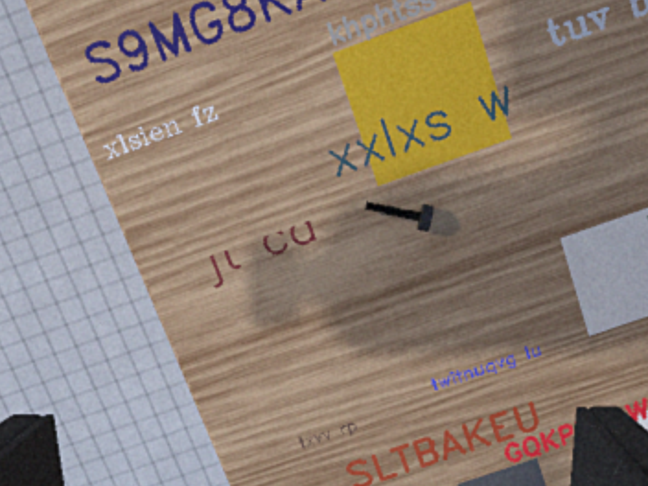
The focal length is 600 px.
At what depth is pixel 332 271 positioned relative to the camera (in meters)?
0.223

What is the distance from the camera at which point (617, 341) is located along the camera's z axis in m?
0.218

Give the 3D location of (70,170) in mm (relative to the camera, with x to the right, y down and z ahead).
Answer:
(-442, -122, 1110)

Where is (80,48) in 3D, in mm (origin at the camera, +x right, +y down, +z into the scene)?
(-84, -66, 223)

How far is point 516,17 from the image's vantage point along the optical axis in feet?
0.695

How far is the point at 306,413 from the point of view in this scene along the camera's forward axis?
0.747 feet

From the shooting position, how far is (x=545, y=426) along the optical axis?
222 mm

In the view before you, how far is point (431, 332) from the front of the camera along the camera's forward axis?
0.222 metres

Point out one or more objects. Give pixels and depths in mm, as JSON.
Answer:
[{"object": "bolt", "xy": [405, 214], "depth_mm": 214}]

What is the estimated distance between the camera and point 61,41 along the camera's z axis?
0.223m

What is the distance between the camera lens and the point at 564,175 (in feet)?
0.704
